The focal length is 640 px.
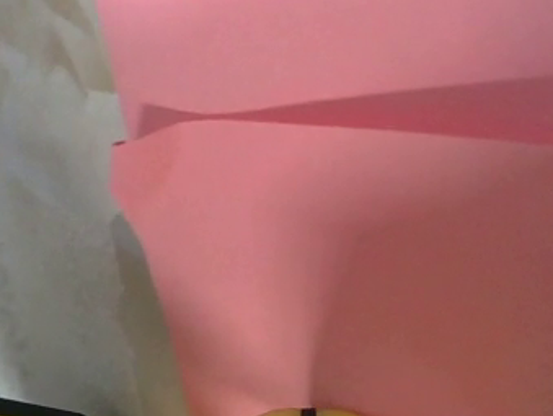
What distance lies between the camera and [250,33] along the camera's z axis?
86 mm

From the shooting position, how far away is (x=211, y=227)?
0.099 meters

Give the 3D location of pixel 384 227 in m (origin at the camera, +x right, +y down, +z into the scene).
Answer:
(0.013, 0.002, 0.078)

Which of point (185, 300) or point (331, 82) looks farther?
point (185, 300)

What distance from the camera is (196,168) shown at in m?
0.099

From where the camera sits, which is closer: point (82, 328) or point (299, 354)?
point (299, 354)

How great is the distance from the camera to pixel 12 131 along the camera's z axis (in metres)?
0.136

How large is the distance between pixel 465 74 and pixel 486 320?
28mm

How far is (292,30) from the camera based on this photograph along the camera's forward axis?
0.081 meters

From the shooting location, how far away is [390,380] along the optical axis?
0.276ft

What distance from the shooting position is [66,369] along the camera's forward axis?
15.1cm

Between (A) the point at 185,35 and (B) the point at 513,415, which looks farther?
(A) the point at 185,35

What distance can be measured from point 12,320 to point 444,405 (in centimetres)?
12.0

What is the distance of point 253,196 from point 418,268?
0.027 meters

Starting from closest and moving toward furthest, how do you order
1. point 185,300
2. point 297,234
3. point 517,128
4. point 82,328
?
point 517,128, point 297,234, point 185,300, point 82,328

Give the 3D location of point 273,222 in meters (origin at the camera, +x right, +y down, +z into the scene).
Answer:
(0.000, 0.002, 0.090)

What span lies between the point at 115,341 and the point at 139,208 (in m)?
0.036

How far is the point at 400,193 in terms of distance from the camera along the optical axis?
7.6cm

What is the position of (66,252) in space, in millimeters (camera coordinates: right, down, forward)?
(-44, 9, 136)

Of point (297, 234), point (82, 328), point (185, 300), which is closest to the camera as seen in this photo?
point (297, 234)

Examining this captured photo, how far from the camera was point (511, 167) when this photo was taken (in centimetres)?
6.6

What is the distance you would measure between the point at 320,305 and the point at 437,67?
0.036 meters
